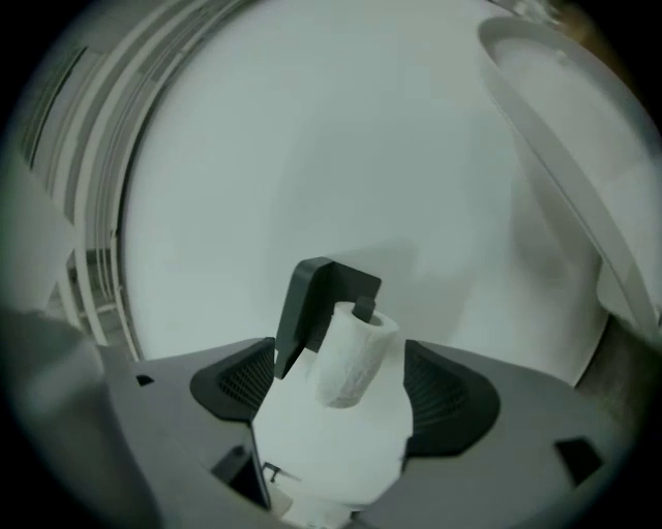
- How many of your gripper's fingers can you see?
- You can see two of my gripper's fingers.
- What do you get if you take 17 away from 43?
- Taking 17 away from 43 leaves 26.
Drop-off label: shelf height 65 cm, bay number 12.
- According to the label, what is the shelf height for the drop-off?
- The shelf height is 65 cm.
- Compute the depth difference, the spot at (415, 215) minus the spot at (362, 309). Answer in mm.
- 62 mm
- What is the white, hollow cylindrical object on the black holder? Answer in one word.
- Roll
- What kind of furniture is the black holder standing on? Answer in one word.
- Table
